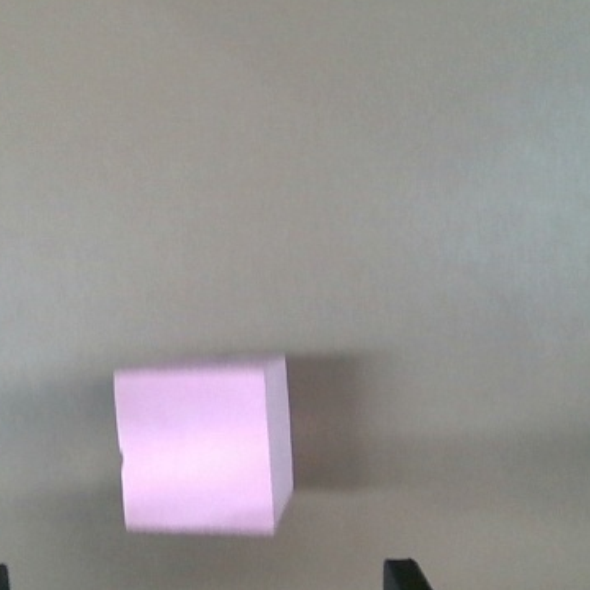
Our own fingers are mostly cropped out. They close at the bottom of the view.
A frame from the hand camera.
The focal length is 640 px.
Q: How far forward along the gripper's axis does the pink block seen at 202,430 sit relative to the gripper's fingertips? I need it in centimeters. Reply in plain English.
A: Projected onto the approach axis, the distance from the fingertips to the pink block seen at 202,430 comes to 7.5 centimeters.
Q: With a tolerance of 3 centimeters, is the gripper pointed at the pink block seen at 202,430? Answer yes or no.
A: Yes.
